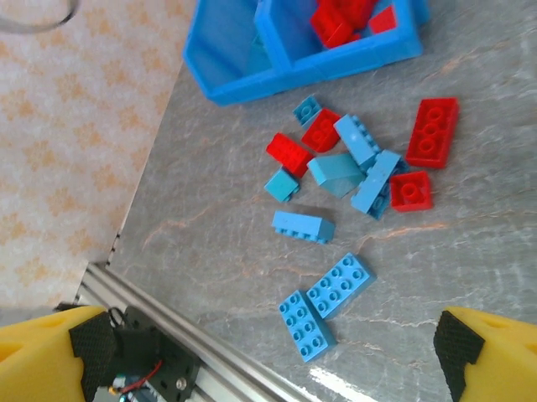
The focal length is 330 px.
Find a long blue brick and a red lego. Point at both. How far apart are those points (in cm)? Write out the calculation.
Long blue brick: pixel (349, 276), depth ≈ 31.5 cm
Red lego: pixel (428, 151), depth ≈ 30.0 cm
Difference across the image ≈ 13.8 cm
Depth difference = 31.5 - 30.0 = 1.5 cm
Total distance = √(difference across the image² + depth difference²) = √(13.8² + 1.5²) = 13.9 cm
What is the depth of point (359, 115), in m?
0.386
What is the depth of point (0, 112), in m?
0.559
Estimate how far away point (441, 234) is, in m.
0.293
